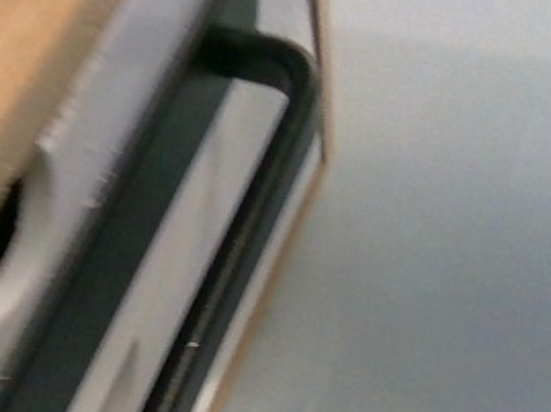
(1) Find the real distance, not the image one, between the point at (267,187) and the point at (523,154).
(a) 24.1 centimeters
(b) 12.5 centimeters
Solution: a
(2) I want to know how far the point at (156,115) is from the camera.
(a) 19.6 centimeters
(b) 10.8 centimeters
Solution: a
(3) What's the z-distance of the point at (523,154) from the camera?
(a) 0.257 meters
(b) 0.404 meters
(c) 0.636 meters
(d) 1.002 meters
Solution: b
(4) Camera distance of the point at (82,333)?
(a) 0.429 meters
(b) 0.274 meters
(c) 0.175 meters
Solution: c
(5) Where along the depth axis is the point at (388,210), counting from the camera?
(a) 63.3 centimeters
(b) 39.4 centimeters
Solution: b
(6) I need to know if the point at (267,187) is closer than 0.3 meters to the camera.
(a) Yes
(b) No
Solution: a
